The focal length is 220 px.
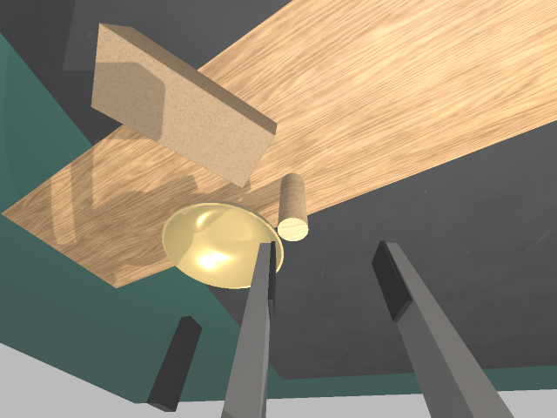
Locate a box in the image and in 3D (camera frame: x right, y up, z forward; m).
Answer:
(177, 104), at (-0.086, 0.088, 0.186)

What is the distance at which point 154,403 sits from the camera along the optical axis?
173.2 centimetres

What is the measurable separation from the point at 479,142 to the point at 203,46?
0.957 feet

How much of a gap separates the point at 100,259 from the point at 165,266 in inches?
4.35

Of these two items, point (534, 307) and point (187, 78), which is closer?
point (187, 78)

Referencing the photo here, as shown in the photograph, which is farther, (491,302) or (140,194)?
(491,302)

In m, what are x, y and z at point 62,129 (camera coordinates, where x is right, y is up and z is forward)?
(-1.157, 0.426, 1.180)

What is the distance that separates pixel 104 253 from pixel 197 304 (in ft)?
6.655

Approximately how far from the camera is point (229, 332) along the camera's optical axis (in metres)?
2.448

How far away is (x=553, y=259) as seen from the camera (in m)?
0.327

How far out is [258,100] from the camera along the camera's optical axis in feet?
0.720

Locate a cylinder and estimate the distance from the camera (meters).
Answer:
(292, 208), 0.206 meters

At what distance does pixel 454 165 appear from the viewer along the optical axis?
250 mm

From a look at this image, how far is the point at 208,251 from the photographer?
339 millimetres

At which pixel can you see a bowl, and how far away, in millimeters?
[218, 242], 334 millimeters

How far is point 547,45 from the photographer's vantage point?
0.184 m

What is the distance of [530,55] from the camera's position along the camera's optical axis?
18.9cm

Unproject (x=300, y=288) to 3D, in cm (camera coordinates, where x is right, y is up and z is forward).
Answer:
(4.0, -14.4, 40.0)

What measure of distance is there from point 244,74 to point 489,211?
1.108ft

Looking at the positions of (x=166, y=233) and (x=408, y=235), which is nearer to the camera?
(x=166, y=233)
